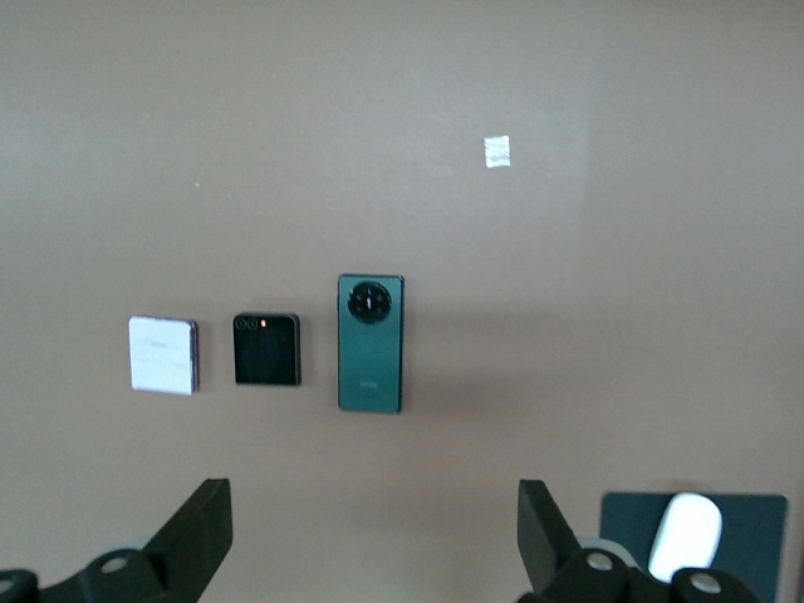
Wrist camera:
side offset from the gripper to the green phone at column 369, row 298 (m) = left by 0.029
